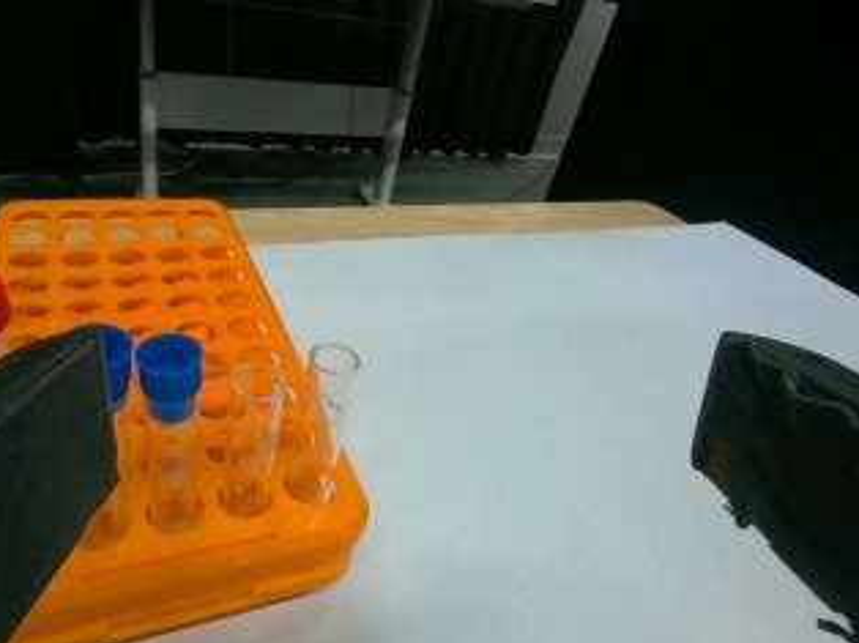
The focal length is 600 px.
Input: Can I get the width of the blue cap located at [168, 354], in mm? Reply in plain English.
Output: The physical width of the blue cap located at [168, 354] comes out to 14 mm.
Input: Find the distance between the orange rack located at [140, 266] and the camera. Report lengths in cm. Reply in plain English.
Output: The orange rack located at [140, 266] sits 29.4 cm from the camera.
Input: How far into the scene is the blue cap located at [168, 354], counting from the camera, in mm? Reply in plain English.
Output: The depth of the blue cap located at [168, 354] is 148 mm.
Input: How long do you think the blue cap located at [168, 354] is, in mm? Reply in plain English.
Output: Along its longest axis, the blue cap located at [168, 354] measures 22 mm.
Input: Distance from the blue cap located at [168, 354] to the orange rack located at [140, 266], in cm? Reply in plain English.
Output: The orange rack located at [140, 266] and the blue cap located at [168, 354] sit about 16.1 cm from each other.
